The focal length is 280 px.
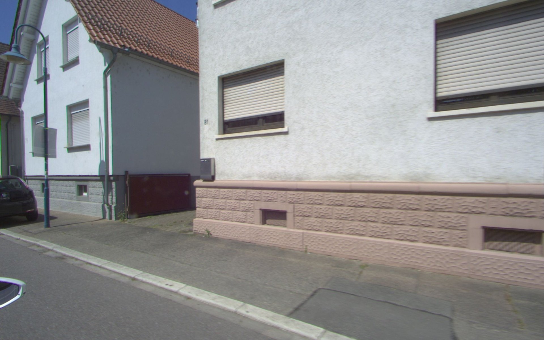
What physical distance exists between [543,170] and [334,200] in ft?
8.79

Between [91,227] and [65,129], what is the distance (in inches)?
195

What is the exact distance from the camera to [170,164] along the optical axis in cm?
1023

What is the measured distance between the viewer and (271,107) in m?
5.72

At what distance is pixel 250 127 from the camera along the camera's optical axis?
19.7 ft

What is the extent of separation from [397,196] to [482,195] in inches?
41.1

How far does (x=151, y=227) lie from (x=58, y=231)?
238cm

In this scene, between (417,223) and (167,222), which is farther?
(167,222)

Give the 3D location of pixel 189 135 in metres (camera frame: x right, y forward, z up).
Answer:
(-3.25, 10.92, 1.52)

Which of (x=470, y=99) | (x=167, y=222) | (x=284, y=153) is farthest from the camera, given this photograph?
(x=167, y=222)

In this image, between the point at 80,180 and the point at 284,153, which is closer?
the point at 284,153

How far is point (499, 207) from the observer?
142 inches

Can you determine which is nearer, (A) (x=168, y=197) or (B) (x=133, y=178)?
(B) (x=133, y=178)

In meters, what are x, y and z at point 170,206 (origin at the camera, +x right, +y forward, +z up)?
(-3.69, 10.07, -1.10)

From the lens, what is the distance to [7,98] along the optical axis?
12.9 meters

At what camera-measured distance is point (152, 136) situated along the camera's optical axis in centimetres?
966

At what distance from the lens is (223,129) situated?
638 cm

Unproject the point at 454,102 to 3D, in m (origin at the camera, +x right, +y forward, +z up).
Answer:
(2.65, 4.06, 1.01)

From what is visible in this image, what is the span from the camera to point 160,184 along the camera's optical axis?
9.76 m

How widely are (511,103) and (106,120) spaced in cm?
969

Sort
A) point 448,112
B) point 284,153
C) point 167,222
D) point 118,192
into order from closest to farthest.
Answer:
point 448,112
point 284,153
point 167,222
point 118,192

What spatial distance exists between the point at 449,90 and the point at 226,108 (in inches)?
170

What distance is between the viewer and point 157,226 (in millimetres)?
7688
